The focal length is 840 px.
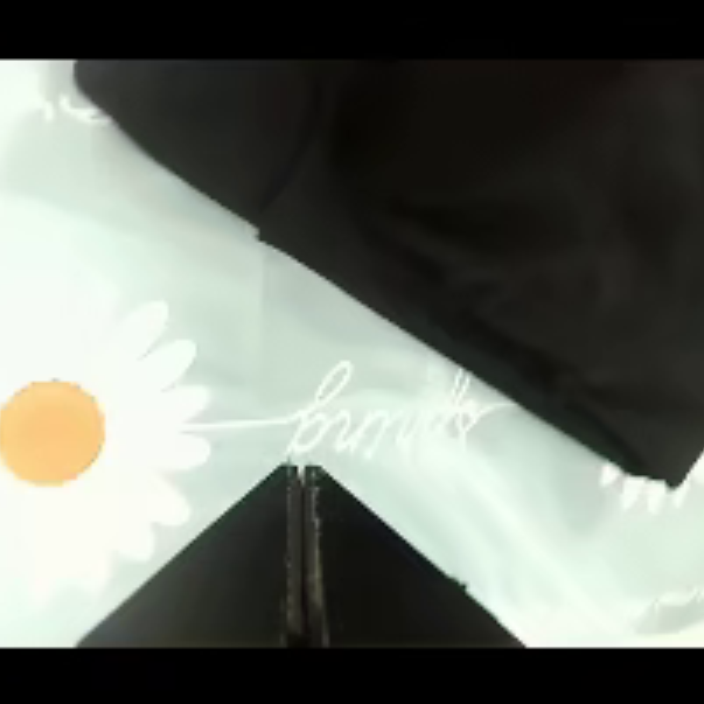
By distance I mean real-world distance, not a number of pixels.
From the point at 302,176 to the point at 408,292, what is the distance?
0.07 metres

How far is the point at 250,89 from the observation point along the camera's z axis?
0.32 meters

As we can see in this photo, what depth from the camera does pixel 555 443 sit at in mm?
414

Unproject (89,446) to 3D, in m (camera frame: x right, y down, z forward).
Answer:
(-0.095, 0.034, 0.300)

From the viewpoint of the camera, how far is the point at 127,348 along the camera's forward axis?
304mm

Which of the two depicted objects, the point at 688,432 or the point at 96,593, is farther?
the point at 688,432

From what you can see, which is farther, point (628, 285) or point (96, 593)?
point (628, 285)

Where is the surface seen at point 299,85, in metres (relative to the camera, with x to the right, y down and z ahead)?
(-0.021, -0.104, 0.329)

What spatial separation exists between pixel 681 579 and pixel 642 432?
0.317ft

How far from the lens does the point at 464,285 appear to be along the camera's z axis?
37.5cm

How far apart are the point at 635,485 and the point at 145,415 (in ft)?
0.88

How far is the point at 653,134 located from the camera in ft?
1.39

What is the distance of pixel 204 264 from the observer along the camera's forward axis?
0.32 m

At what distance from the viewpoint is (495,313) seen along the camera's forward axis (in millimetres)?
386

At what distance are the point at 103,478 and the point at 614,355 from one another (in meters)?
0.26

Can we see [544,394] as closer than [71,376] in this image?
No

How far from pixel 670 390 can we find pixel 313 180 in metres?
0.23

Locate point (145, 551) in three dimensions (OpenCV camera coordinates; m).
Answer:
(-0.078, 0.076, 0.314)

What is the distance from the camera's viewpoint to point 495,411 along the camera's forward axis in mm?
393

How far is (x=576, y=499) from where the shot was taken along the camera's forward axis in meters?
0.42

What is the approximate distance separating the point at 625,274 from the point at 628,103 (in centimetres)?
8.3
